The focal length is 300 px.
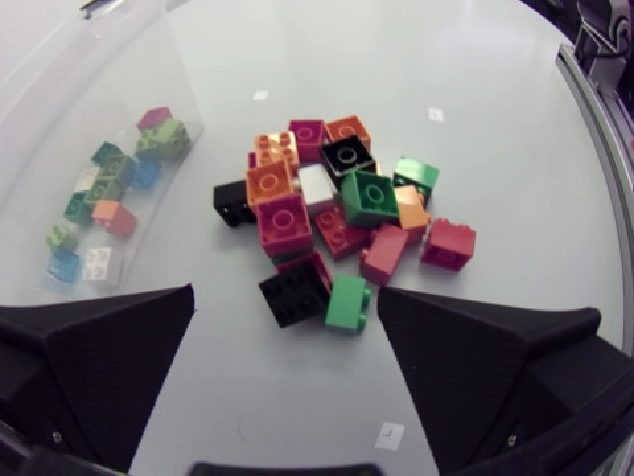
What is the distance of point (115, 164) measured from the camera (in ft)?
0.62

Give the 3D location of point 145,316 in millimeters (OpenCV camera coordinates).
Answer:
(-45, 22, 69)

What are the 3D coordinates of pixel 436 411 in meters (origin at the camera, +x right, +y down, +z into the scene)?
(0.034, 0.048, 0.068)

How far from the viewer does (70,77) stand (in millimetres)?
114

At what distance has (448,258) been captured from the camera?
19.5 cm

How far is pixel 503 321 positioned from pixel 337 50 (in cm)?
38.9

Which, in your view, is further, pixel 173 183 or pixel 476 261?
pixel 173 183

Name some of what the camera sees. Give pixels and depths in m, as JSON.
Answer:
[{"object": "black brick", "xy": [295, 295], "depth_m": 0.171}, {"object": "green brick", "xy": [348, 304], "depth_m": 0.173}]

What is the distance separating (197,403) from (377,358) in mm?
131

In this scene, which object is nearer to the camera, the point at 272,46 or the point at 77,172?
the point at 77,172

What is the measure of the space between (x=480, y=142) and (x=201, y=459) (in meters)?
0.36

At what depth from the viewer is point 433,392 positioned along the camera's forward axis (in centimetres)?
7.1

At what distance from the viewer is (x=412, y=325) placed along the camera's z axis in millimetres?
85

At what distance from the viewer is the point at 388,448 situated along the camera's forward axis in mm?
159

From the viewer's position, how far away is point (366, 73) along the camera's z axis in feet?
1.02

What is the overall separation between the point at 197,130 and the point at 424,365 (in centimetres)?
30.5

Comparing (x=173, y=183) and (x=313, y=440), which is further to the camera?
(x=173, y=183)

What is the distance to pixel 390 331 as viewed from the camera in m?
0.10
